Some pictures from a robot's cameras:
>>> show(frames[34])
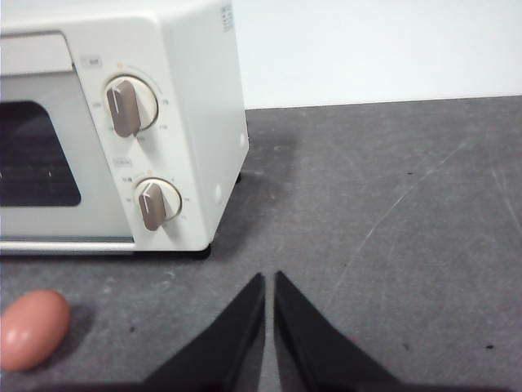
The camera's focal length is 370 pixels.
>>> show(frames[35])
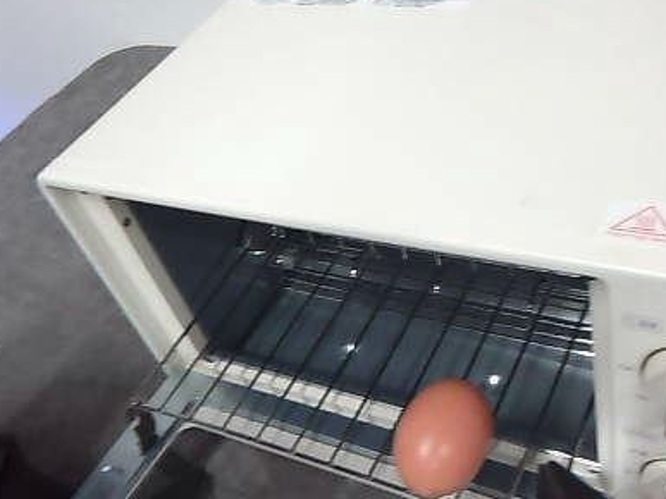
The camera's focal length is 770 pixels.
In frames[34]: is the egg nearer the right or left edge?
left
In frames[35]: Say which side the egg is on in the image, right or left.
right
